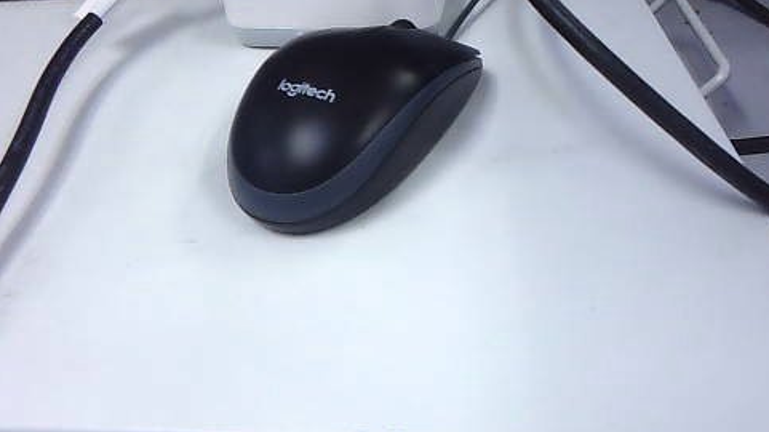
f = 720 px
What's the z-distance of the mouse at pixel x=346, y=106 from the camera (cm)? 21.4 cm.
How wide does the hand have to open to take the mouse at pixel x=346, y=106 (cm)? 5.9 cm.
